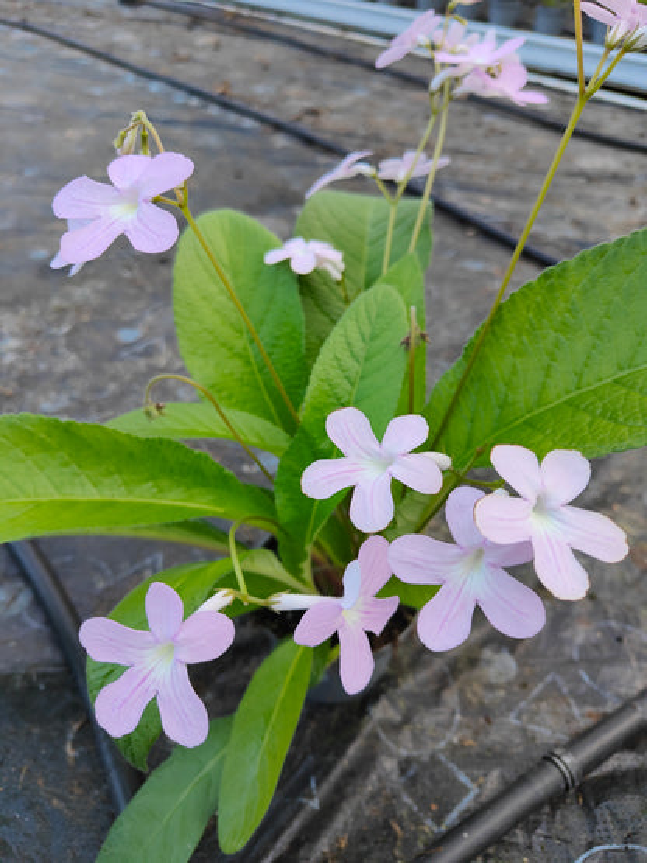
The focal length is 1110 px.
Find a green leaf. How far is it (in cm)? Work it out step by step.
Pixel: (332, 387)
Edge pixels: (282, 559), (391, 288)
Apparent span = √((391 − 282)² + (559 − 288)²) = 292 px
Real span ≈ 10.8 cm
Depth = focal length × real span ÷ apparent span = 1110 × 10.8 ÷ 292 = 41.1 cm
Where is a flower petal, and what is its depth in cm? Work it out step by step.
Pixel: (181, 708)
Edge pixels: (171, 664), (192, 745)
Apparent span = √((192 − 171)² + (745 − 664)²) = 84 px
Real span ≈ 2.3 cm
Depth = focal length × real span ÷ apparent span = 1110 × 2.3 ÷ 84 = 30.4 cm
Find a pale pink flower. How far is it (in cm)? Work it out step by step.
Pixel: (467, 579)
Edge pixels: (419, 534), (521, 636)
Apparent span = √((521 − 419)² + (636 − 534)²) = 144 px
Real span ≈ 3.9 cm
Depth = focal length × real span ÷ apparent span = 1110 × 3.9 ÷ 144 = 30.1 cm
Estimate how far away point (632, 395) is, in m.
0.38
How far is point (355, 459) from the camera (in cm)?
31.9
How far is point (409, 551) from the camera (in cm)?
30.0
